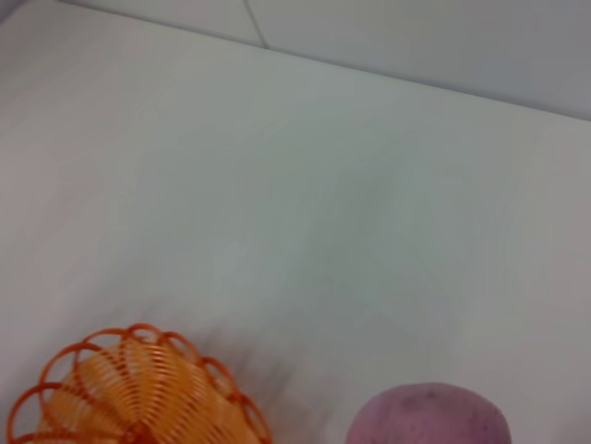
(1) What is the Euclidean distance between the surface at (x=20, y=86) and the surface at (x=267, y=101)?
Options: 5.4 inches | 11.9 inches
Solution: 11.9 inches
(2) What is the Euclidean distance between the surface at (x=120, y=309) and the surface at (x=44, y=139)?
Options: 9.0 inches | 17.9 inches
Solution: 9.0 inches
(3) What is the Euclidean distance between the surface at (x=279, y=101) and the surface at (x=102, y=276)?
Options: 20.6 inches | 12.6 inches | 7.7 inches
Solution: 7.7 inches
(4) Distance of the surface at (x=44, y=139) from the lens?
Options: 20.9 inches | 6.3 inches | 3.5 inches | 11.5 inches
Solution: 20.9 inches
